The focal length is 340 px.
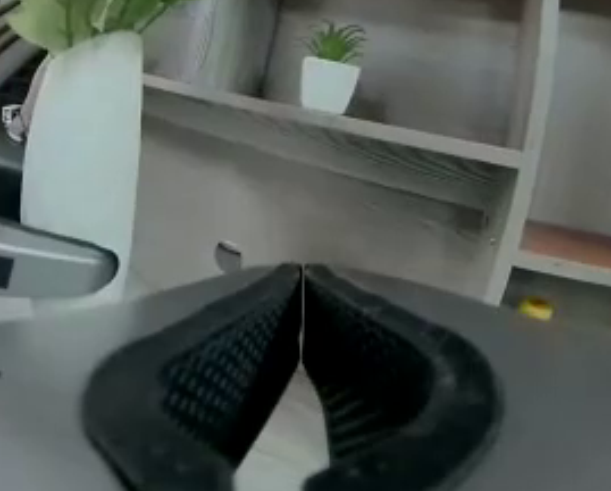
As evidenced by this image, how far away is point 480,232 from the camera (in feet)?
1.14

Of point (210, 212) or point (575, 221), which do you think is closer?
point (575, 221)

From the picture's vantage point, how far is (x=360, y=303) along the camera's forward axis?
0.10 m

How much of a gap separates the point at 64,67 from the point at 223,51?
0.21 metres

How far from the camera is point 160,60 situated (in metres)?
0.47

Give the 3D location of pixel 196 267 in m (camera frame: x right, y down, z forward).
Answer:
(-0.163, 0.038, 0.531)

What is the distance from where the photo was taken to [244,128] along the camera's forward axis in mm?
422

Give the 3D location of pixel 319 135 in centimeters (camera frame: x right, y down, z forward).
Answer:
(1.6, -12.3, 37.8)

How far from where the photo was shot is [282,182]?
43.2 centimetres

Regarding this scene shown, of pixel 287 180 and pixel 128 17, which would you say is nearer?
pixel 128 17

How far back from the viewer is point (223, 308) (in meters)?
0.09

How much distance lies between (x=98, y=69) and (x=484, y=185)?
0.34 metres

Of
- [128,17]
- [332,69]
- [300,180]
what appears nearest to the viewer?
[128,17]

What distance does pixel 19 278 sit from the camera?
6.12 inches

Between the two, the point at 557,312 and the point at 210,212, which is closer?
the point at 557,312

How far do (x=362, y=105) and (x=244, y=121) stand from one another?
0.16 metres

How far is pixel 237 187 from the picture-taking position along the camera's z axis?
465mm

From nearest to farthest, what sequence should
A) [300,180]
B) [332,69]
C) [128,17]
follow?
[128,17]
[332,69]
[300,180]

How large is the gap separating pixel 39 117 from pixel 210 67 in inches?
7.79

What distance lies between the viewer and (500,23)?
0.899 feet

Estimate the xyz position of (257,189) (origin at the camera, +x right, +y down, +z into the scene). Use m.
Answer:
(-0.063, -0.071, 0.451)

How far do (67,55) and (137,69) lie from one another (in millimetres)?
41

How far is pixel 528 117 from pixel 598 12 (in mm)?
208
